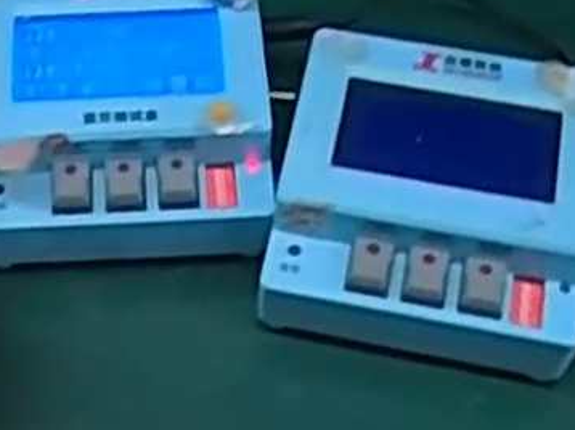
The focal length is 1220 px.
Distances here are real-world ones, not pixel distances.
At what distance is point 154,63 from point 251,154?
4.7 centimetres

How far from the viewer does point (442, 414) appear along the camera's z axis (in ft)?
1.305

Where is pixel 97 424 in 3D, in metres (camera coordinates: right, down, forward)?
(-0.062, 0.068, 0.392)

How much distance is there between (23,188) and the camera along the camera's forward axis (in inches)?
15.76

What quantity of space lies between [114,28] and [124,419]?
0.138 metres

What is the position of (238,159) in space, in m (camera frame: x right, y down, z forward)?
(-0.017, -0.019, 0.413)

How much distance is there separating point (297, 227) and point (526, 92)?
89 mm

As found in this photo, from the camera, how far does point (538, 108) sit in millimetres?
414

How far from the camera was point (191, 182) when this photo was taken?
406 mm

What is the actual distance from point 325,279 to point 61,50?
0.404 feet

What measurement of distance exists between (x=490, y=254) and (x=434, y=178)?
0.030m

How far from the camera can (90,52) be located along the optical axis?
422mm

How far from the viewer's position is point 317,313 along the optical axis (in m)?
0.402

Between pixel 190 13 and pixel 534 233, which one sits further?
pixel 190 13

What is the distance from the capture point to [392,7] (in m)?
0.465

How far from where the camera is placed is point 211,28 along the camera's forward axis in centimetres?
43.1

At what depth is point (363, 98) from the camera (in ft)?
1.356

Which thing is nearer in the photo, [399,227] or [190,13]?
[399,227]

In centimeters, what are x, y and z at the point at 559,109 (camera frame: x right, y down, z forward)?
(8.9, -3.4, 41.3)

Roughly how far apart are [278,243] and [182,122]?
0.051 meters
